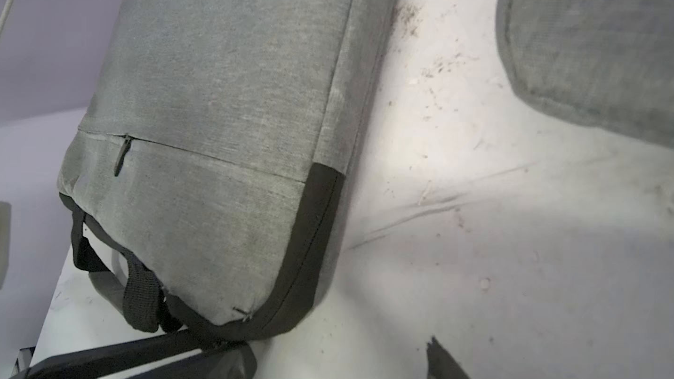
> Which half of a mirrored copy of this photo contains the black handle strap at pixel (x=144, y=310), left or right?
right
> If the gripper and the black handle strap at pixel (x=144, y=310) were listed in the camera's left-to-right order, would the black handle strap at pixel (x=144, y=310) come first?
yes
> If the photo were mistakenly rotated 180 degrees and then flipped left-to-right, which side of centre would the grey fabric at pixel (x=643, y=4) be on, right or left?
right
